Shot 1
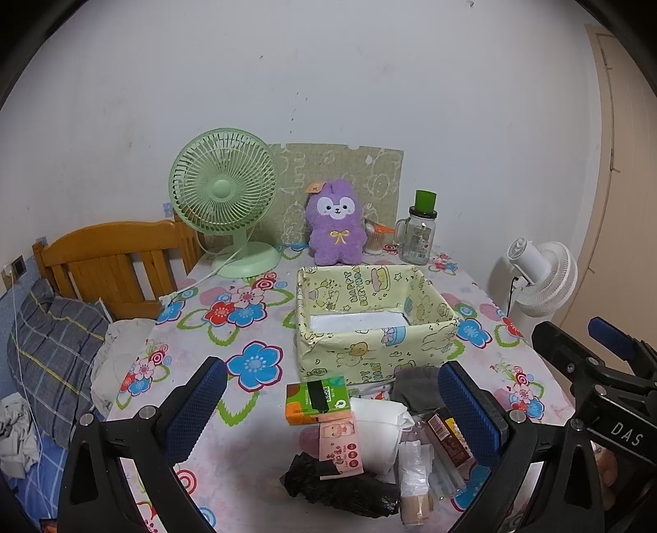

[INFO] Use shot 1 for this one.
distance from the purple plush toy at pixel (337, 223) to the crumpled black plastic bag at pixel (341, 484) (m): 0.513
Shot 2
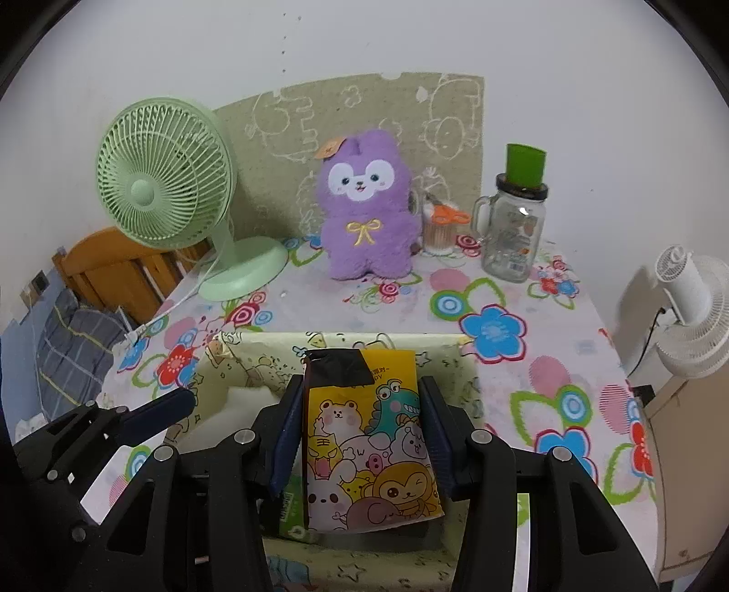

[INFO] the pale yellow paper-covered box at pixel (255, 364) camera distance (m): 0.218
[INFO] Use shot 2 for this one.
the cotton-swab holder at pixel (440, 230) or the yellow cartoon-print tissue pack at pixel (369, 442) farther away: cotton-swab holder
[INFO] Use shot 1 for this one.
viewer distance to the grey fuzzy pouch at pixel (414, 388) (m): 0.274
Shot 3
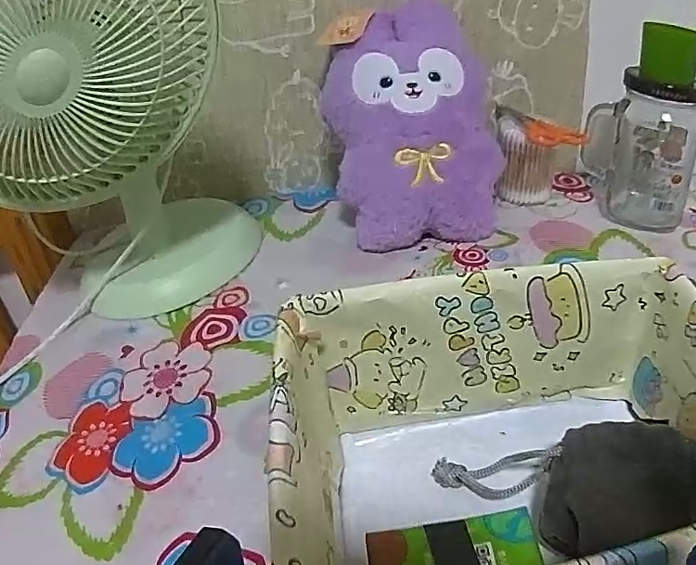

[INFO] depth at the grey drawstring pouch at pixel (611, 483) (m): 0.208
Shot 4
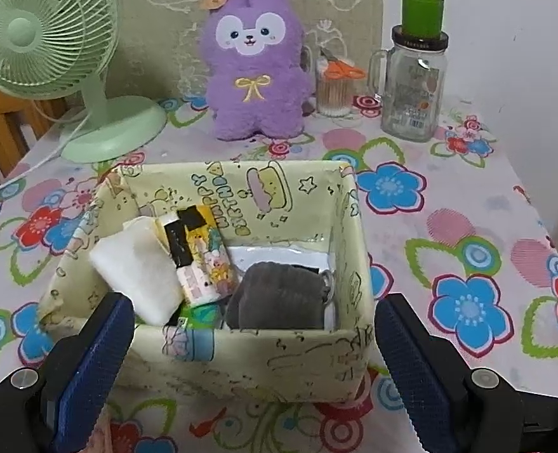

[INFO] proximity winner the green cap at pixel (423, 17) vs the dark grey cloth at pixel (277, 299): dark grey cloth
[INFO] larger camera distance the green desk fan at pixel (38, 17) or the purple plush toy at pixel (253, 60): purple plush toy
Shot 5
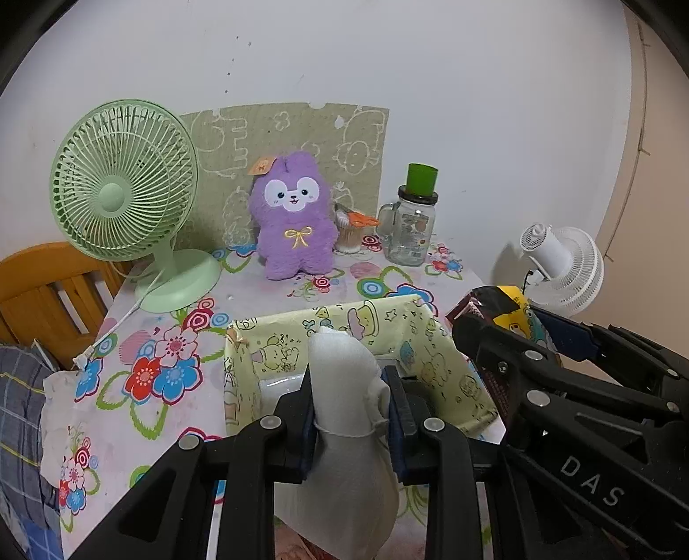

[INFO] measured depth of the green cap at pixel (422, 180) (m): 0.423
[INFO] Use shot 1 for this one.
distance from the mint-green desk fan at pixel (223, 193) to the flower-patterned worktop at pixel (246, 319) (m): 0.230
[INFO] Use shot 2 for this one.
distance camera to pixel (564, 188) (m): 0.364
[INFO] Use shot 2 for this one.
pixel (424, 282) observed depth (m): 0.378
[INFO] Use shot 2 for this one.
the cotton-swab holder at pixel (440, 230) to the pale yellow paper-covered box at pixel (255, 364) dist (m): 0.315
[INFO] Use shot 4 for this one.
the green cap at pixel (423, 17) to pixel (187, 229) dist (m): 0.353
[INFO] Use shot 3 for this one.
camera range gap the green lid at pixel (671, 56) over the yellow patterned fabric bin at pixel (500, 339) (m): 0.115
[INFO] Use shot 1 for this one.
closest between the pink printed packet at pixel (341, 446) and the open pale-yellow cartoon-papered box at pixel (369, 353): pink printed packet
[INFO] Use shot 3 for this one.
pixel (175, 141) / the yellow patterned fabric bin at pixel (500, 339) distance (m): 0.253
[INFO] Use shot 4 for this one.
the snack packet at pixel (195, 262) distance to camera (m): 0.272
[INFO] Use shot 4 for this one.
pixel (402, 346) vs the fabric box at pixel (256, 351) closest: pixel (402, 346)
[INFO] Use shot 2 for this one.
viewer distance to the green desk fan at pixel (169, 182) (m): 0.233
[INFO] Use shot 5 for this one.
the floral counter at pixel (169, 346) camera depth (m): 0.313
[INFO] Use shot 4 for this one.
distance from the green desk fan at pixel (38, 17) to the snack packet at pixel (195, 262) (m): 0.312
